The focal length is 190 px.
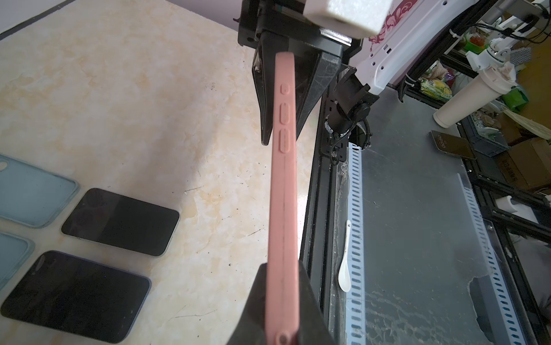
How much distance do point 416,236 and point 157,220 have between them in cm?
53.3

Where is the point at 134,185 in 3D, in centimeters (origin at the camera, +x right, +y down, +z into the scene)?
(-25.3, 3.5, 33.7)

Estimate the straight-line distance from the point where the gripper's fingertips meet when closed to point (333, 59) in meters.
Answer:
0.15

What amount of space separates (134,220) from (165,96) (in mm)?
264

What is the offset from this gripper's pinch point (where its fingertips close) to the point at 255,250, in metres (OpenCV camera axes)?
(-0.041, 0.092, 0.247)

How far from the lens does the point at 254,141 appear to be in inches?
17.61

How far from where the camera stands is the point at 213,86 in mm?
491

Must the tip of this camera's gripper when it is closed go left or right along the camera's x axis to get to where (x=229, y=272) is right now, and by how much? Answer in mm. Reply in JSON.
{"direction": "left", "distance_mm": 80}

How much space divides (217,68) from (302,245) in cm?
47.0

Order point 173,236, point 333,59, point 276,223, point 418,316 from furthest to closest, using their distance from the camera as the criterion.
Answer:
point 418,316
point 173,236
point 333,59
point 276,223

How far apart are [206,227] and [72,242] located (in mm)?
184

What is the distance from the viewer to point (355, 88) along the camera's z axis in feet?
1.32

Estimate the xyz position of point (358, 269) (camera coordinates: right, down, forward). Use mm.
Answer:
(154, 190, 372)

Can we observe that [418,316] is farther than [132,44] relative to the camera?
No

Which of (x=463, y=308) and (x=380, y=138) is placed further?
(x=380, y=138)

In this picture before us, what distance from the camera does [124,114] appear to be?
392mm

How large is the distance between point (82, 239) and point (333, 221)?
421 mm

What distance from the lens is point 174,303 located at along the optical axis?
280 millimetres

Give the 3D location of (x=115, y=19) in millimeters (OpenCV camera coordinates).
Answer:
(-432, -354, 507)

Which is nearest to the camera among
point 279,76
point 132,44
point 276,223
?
point 276,223

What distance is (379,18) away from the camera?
8.4 cm

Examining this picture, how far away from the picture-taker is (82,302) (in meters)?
0.25

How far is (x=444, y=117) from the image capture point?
0.67 m

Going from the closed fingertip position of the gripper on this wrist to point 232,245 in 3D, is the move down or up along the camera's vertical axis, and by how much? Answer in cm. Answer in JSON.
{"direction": "down", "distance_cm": 8.1}

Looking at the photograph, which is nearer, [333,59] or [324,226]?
[333,59]

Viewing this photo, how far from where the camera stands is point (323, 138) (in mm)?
496

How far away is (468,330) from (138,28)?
0.99m
